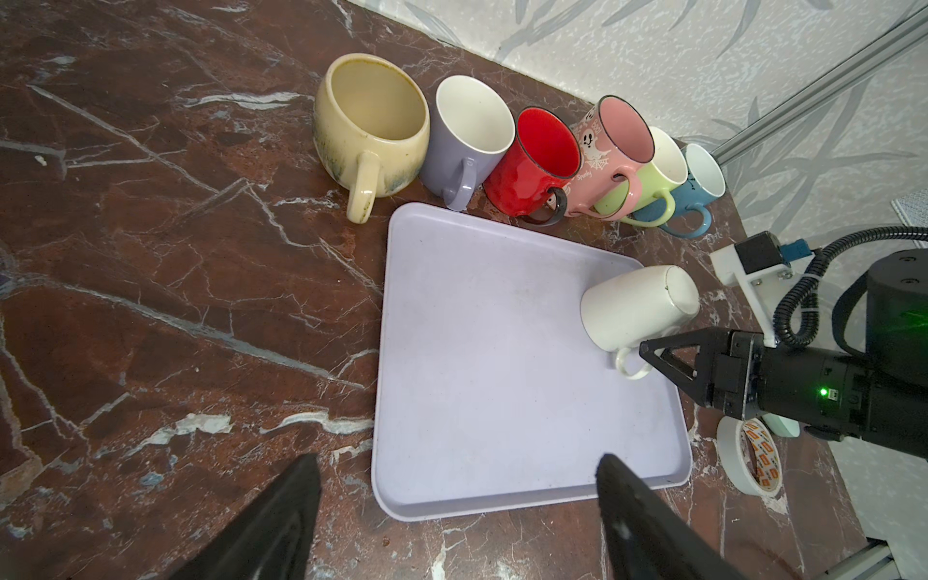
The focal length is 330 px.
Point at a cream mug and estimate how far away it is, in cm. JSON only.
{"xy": [369, 109], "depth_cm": 31.8}
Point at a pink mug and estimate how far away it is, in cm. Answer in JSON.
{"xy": [620, 164], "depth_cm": 35.8}
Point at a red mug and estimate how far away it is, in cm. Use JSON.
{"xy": [539, 172], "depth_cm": 33.8}
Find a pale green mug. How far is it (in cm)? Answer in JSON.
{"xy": [672, 170], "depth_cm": 44.1}
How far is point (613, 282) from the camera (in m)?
0.386
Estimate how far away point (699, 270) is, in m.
0.560
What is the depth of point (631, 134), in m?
0.393
